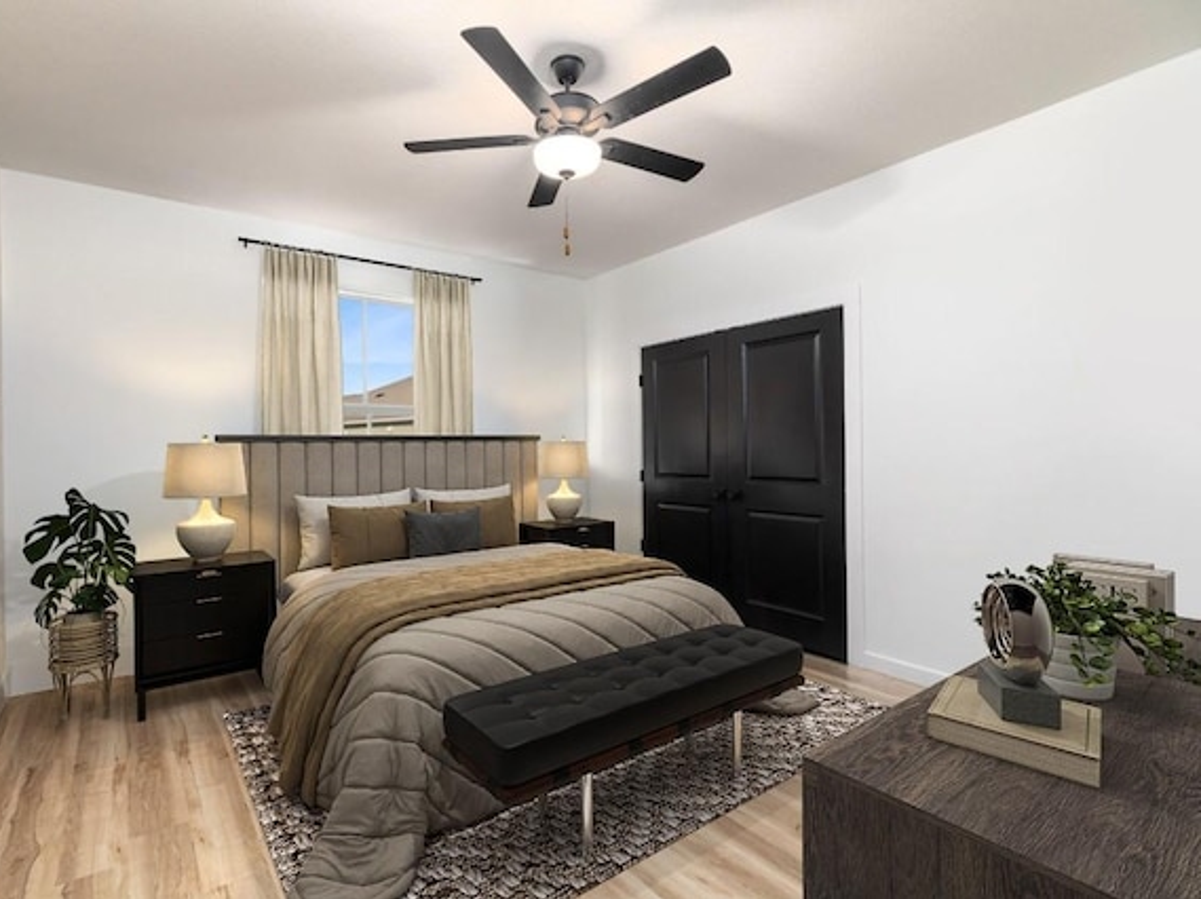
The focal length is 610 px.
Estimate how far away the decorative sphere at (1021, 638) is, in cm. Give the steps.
Endpoints: (1008, 578), (1028, 685)
Real span ≈ 21.1 cm
Span in the image = √((1028 - 1008)² + (685 - 578)²) = 109 px
Distance = focal length × real span / span in the image = 610 × 21.1 / 109 = 118.1 cm
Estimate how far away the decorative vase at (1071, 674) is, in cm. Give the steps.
Endpoints: (1046, 670), (1115, 689)
Real span ≈ 16.0 cm
Span in the image = √((1115 - 1046)² + (689 - 670)²) = 72 px
Distance = focal length × real span / span in the image = 610 × 16.0 / 72 = 135.6 cm
